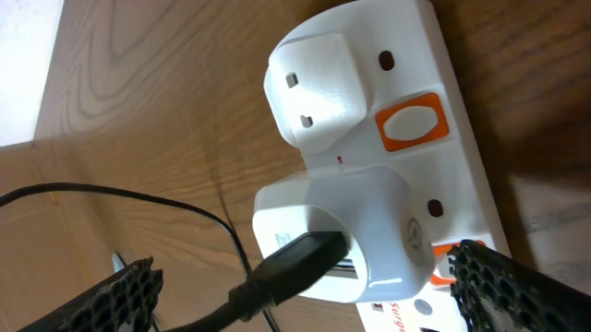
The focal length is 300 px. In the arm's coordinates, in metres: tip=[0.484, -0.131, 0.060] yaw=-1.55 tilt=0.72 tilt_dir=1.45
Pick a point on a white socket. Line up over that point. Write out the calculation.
White socket: at (370, 120)
Spot straight below the gripper: (388, 200)
Error right in the picture ≈ 0.002 m
Error up in the picture ≈ 0.043 m
Picture right, in the arm's axes = (cos(yaw), sin(yaw)) = (cos(-1.55), sin(-1.55)) = (0.021, -1.000)
Picture up, in the arm's axes = (-sin(yaw), cos(yaw)) = (1.000, 0.021)
Move = error right × picture right + error up × picture up = 0.002 × (0.021, -1.000) + 0.043 × (1.000, 0.021) = (0.043, -0.001) m
Target = tip + move = (0.484, -0.131) + (0.043, -0.001) = (0.527, -0.132) m
Distance to move = √(0.043² + (-0.001)²) = 0.043 m
Lined up before the move (within 0.02 m)? 0.043 ≥ 0.02, so no
